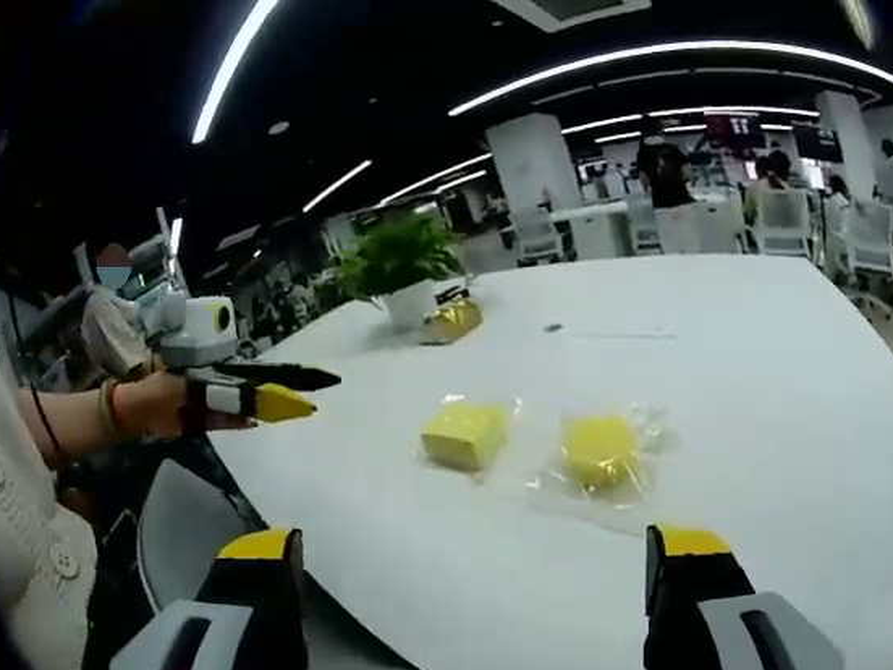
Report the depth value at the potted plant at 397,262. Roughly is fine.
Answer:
Looks like 85 centimeters.
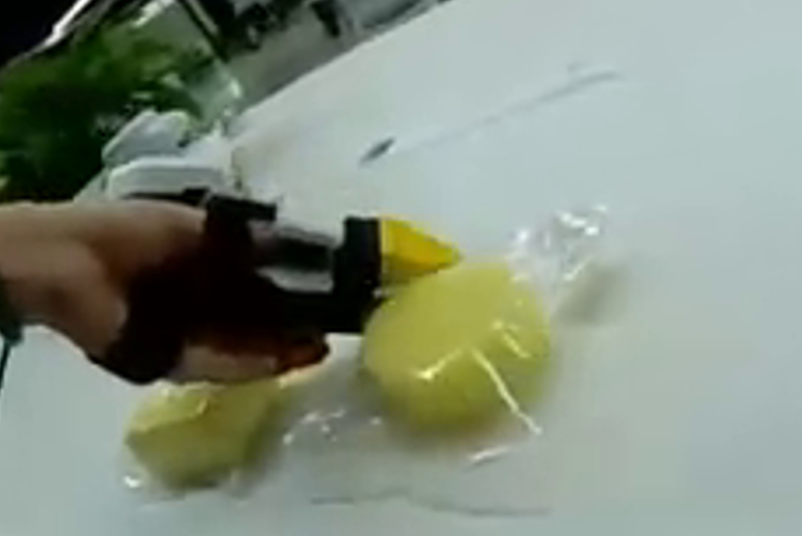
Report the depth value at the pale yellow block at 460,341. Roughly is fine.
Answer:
Looks like 31 centimeters.
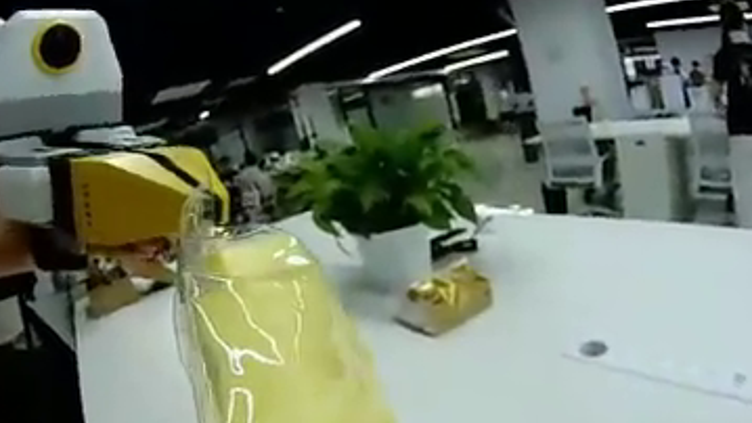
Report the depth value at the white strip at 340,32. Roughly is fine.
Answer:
Looks like 505 centimeters.
